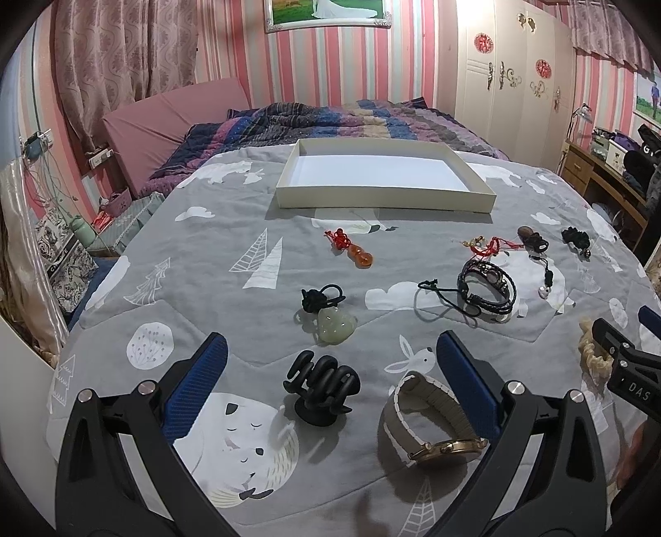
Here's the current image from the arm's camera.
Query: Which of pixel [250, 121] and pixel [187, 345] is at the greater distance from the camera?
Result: Pixel [250, 121]
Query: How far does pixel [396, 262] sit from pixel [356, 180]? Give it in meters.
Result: Approximately 0.204 metres
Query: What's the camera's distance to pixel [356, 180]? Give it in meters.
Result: Approximately 0.416 metres
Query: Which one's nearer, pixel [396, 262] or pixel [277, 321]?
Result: Pixel [277, 321]
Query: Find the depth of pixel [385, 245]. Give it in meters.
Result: Approximately 0.291 metres
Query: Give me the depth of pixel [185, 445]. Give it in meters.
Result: Approximately 0.133 metres
